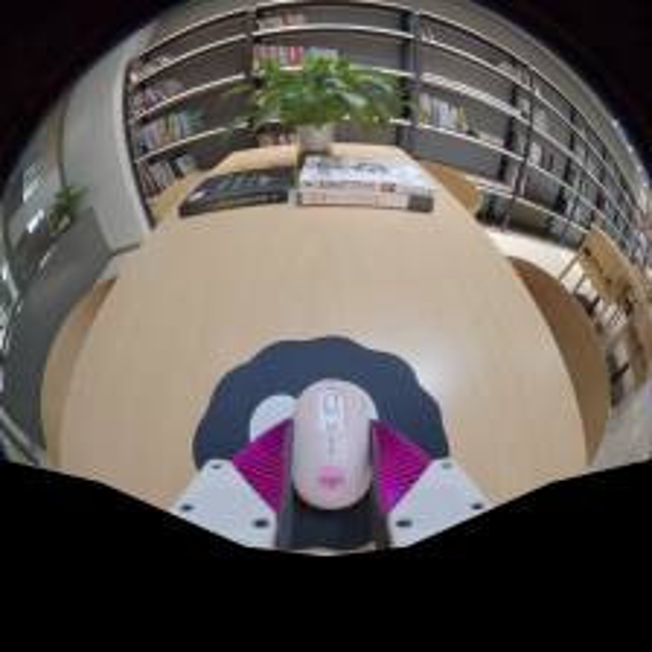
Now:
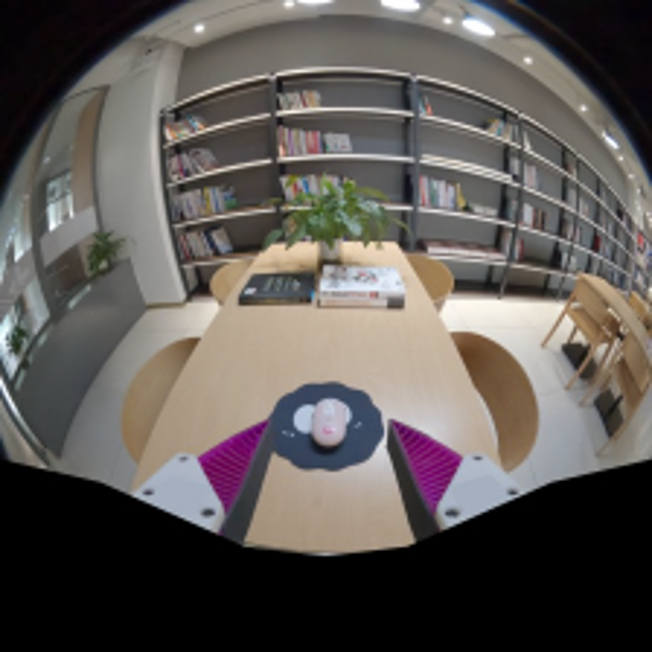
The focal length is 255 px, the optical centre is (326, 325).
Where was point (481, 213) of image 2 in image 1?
[487, 140]
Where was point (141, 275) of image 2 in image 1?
[105, 220]
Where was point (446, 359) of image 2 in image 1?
[514, 294]
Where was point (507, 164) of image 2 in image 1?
[515, 102]
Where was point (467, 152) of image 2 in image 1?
[471, 81]
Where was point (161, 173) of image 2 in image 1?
[123, 112]
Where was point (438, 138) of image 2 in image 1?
[439, 63]
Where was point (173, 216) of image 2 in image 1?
[135, 152]
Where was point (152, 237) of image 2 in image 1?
[114, 177]
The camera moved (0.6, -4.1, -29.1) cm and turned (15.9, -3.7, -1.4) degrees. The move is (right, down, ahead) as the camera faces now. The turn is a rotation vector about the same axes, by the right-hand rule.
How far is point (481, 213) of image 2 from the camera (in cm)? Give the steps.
In image 1: (487, 140)
Lens distortion: too large to triangulate
Depth by eye ≈ 189.1 cm
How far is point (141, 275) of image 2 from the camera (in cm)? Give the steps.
In image 1: (105, 220)
Lens distortion: too large to triangulate
Depth by eye ≈ 216.8 cm
